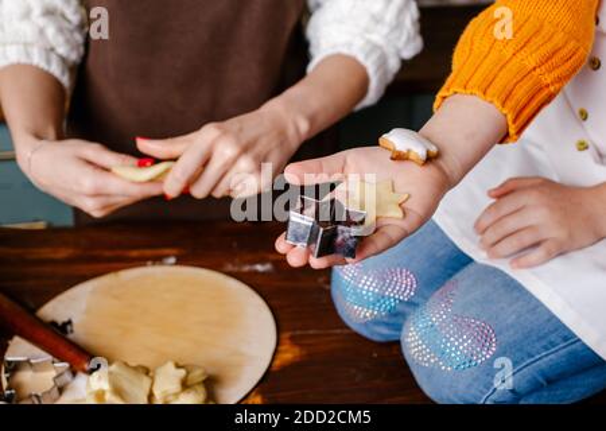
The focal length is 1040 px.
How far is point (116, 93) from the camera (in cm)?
121.6
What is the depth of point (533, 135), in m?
1.10
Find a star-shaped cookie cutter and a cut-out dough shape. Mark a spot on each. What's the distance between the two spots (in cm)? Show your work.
Star-shaped cookie cutter: at (326, 228), depth ~ 82.8 cm
Cut-out dough shape: at (372, 198), depth ~ 89.7 cm
Offset in the image plane ~ 4.8 cm
Depth offset = 89.7 - 82.8 = 6.9 cm
Straight-line distance = sqrt(offset in the image plane**2 + depth offset**2) = sqrt(4.8**2 + 6.9**2) = 8.4 cm
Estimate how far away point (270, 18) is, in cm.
116.7
